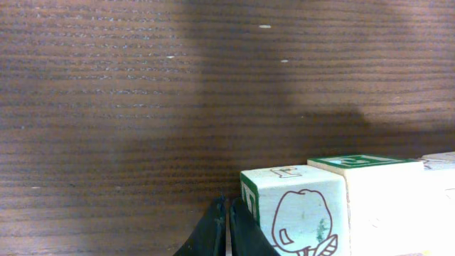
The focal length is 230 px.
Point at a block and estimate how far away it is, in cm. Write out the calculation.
Pixel: (293, 195)
Endpoints: (252, 214), (346, 209)
Apparent size = √((346 - 252)² + (214 - 209)²) = 94 px
Actual size ≈ 3.3 cm
Distance from the camera = focal length · actual size / apparent size = 230 · 3.3 / 94 = 8.1 cm
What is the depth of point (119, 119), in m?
0.094
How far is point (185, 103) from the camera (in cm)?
9.7
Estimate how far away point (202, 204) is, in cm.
9.7
